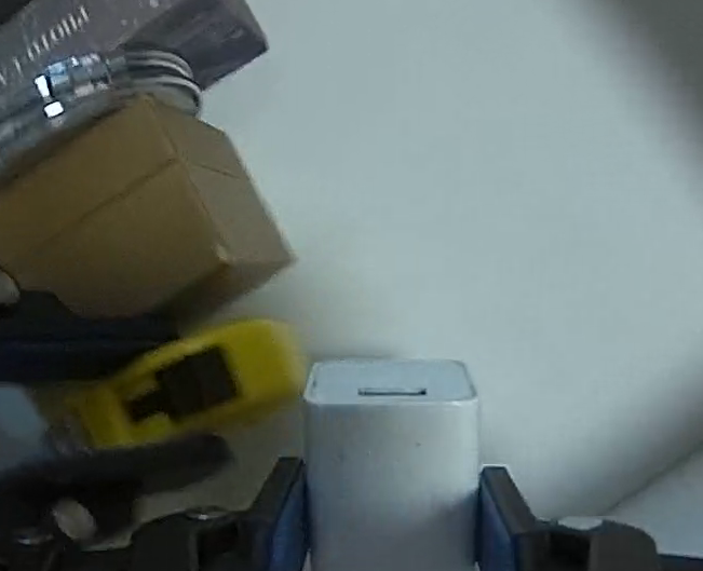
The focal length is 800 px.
Input: Tell me the distance from the viewpoint to the point at (102, 472). Roughly is fine.
Output: roughly 0.14 m
Input: Tell me the distance from the viewpoint to the point at (321, 432). Roughly is fine.
Output: roughly 0.13 m
Input: Tell me the distance from the viewpoint to the point at (119, 102). Roughly is fine.
Output: roughly 0.17 m
